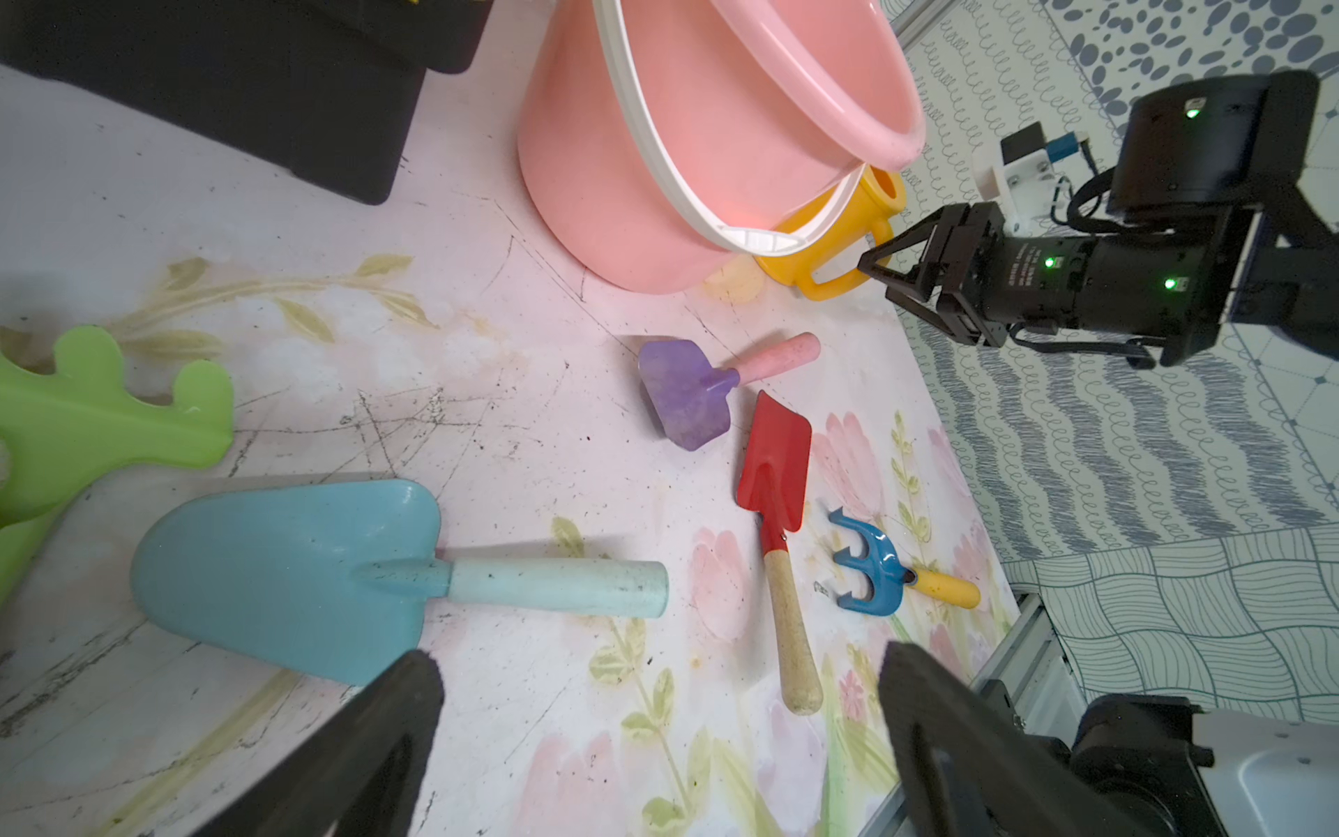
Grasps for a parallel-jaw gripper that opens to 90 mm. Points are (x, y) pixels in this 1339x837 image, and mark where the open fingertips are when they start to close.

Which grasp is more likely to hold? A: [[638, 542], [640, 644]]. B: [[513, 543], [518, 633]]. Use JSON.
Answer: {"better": "B", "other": "off_balance"}

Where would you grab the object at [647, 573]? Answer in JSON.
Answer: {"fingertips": [[467, 521], [472, 656]]}

